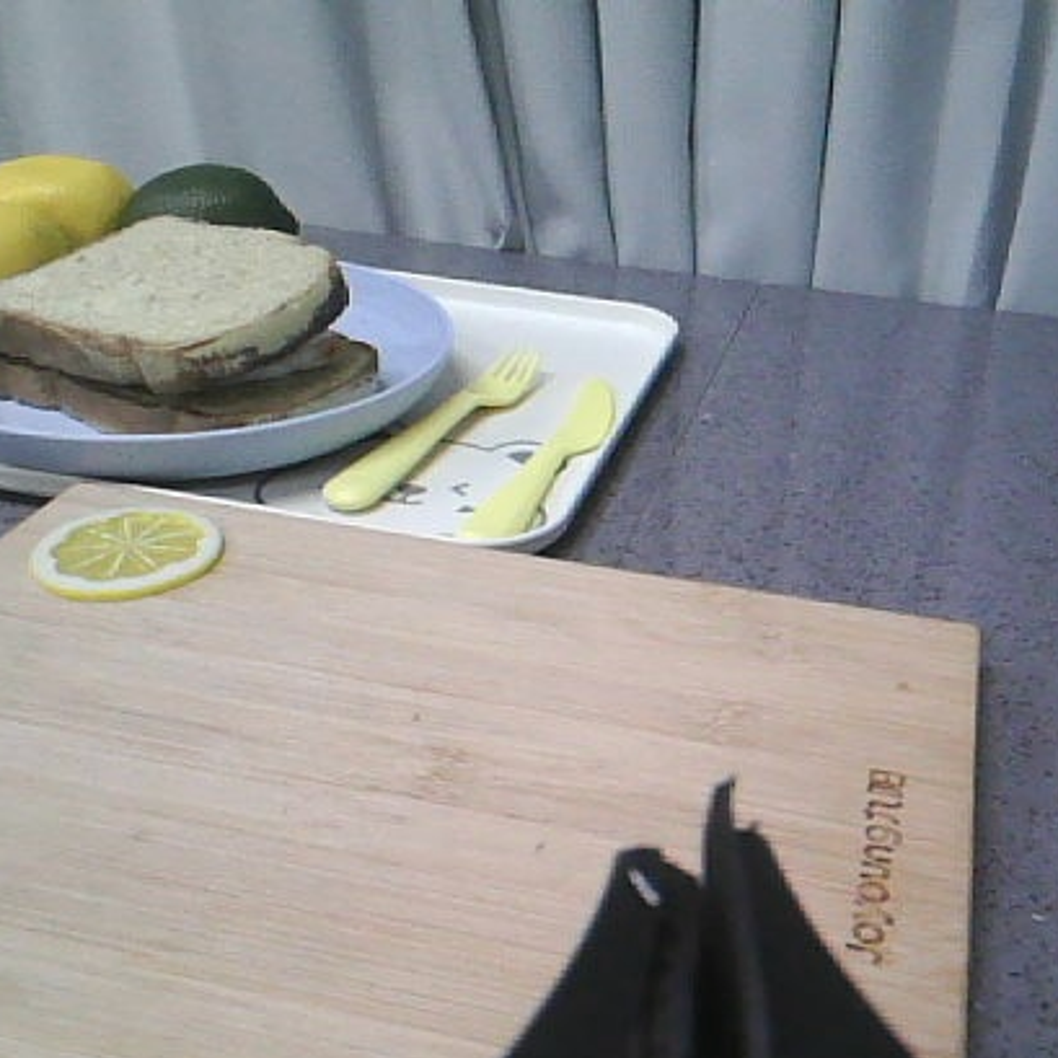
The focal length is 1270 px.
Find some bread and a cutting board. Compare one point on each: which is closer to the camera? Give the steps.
Bread: pixel (172, 303), depth ≈ 50.7 cm
Cutting board: pixel (234, 854), depth ≈ 31.7 cm
Compare the depths: 31.7 < 50.7
Closer: cutting board
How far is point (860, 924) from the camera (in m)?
0.308
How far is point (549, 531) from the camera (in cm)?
46.9
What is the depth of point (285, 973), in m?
0.287
